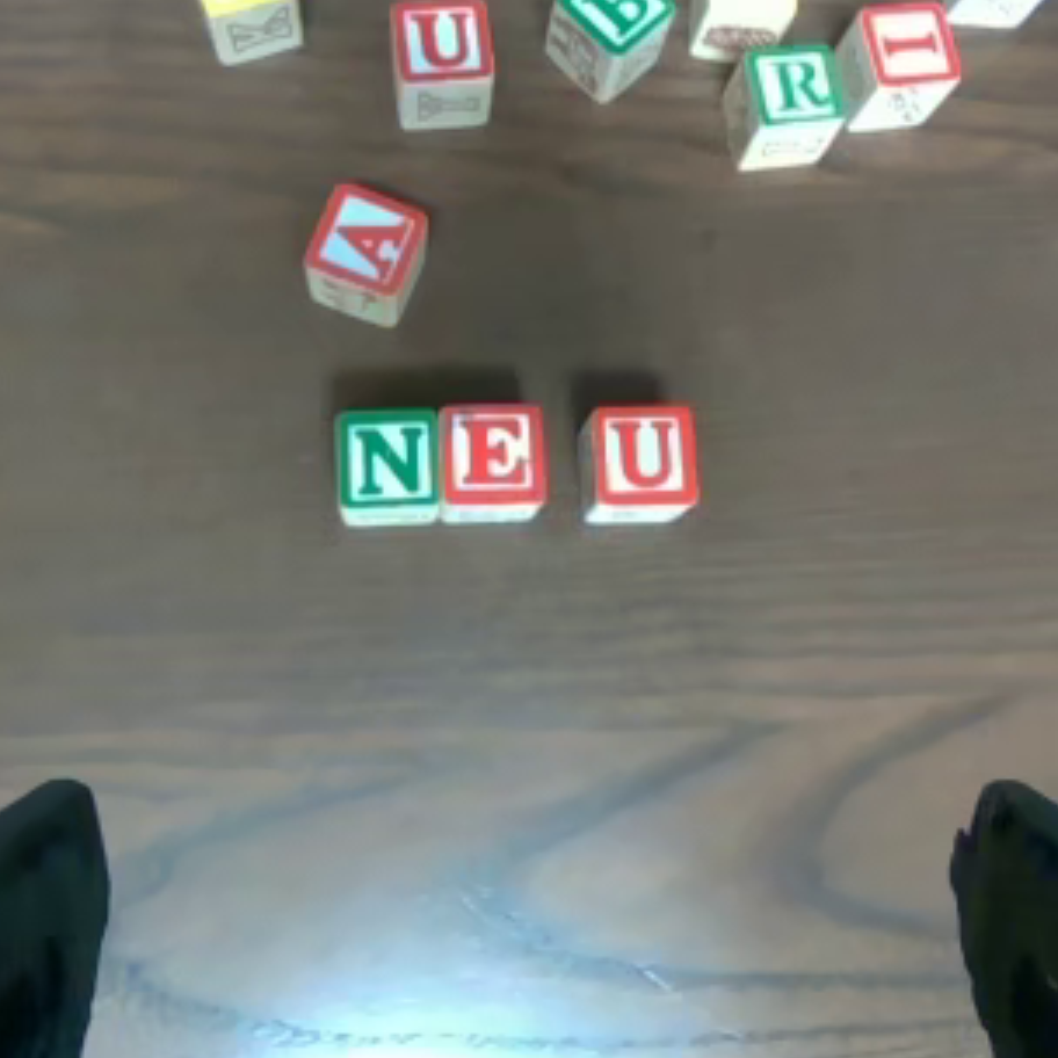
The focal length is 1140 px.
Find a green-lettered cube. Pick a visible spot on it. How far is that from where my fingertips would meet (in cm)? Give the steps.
Where the fingertips would meet: at (511, 851), depth ≈ 9.5 cm
Green-lettered cube: at (388, 436), depth ≈ 32.9 cm
Ahead = object depth - fingertip depth = 32.9 - 9.5 = 23.4 cm
Right of the fingertips ≈ -3.8 cm
Down from the fingertips ≈ -3.8 cm
Straight-line distance = √(ahead² + right² + down²) = √(23.4² + (-3.8)² + (-3.8)²) = 24.0 cm
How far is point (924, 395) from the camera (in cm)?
38.3
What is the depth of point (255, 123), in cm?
37.9
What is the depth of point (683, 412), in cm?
34.0
